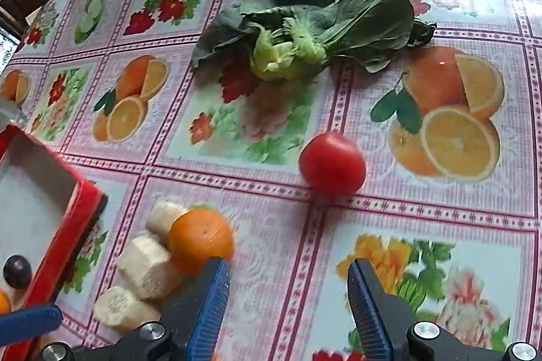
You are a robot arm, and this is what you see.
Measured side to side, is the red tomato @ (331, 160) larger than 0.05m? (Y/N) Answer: N
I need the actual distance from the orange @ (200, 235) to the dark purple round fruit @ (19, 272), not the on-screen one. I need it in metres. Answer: 0.174m
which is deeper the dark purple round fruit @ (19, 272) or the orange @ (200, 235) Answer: the dark purple round fruit
